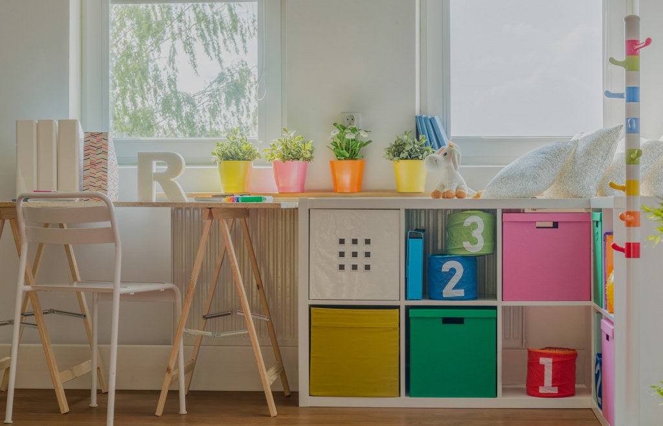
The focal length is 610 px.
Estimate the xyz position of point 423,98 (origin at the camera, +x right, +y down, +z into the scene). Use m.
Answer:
(0.40, -0.51, 2.70)

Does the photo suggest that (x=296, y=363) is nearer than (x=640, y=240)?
No

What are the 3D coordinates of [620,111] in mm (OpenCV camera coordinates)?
(1236, -436, 2617)

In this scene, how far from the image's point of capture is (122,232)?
8.69 ft

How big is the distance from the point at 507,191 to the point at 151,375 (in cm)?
162

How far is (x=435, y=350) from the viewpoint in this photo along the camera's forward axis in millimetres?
2234

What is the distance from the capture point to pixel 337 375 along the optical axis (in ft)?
7.38

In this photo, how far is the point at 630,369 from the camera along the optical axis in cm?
172

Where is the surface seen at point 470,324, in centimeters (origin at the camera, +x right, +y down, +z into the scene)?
(51, 41, 223)

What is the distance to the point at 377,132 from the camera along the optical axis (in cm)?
261

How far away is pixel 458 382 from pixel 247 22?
1777 mm

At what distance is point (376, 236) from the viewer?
2242mm

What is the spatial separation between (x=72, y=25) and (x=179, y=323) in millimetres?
1451

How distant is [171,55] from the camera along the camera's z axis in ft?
9.12

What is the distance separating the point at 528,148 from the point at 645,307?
3.37ft

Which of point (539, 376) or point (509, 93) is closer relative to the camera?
point (539, 376)

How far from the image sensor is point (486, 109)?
8.90 ft

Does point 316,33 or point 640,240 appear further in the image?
point 316,33

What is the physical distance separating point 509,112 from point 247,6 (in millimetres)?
1264

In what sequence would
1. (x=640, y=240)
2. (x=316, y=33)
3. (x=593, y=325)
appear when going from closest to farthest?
(x=640, y=240) < (x=593, y=325) < (x=316, y=33)

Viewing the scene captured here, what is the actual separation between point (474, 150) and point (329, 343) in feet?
3.58

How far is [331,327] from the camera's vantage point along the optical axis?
2246 mm

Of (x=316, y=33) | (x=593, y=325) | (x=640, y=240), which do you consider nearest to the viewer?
(x=640, y=240)
